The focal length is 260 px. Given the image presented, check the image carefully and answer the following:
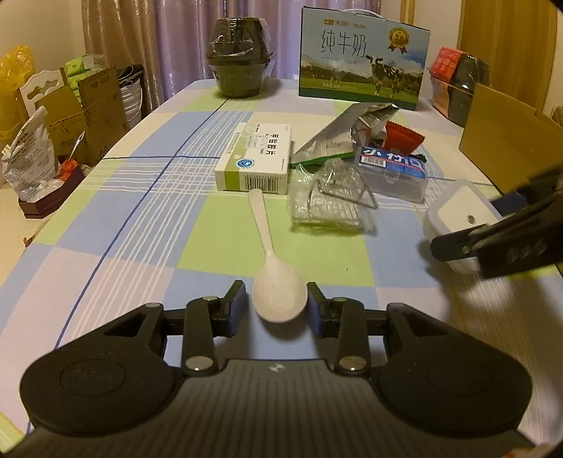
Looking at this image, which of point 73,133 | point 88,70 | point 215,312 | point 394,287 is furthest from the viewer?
point 88,70

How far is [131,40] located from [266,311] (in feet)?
5.719

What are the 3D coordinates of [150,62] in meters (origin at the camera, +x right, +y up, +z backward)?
(-0.725, 0.928, -1.172)

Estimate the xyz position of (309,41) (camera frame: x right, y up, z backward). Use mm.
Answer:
(64, 359, -424)

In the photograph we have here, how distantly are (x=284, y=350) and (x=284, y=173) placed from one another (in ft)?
0.522

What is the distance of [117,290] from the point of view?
0.167m

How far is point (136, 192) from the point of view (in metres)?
0.259

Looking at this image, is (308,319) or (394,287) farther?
(394,287)

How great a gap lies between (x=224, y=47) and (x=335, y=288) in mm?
458

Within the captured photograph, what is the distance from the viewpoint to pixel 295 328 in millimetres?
151

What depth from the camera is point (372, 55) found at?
428mm

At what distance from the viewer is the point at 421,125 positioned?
17.10 inches

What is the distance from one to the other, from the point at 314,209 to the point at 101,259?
0.616 feet

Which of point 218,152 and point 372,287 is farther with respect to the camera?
point 218,152

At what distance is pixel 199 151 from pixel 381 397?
0.332m

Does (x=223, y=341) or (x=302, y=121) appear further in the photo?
(x=302, y=121)

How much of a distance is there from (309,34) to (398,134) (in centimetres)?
31.7

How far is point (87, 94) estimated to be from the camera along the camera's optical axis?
74.2 centimetres

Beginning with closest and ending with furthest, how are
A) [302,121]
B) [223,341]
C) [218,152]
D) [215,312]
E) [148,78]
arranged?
1. [215,312]
2. [223,341]
3. [218,152]
4. [302,121]
5. [148,78]

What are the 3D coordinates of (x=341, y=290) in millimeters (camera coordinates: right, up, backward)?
(45, -46, -175)

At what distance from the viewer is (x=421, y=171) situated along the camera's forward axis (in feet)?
0.817

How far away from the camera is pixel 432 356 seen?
0.056m

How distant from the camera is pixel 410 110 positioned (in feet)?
1.640
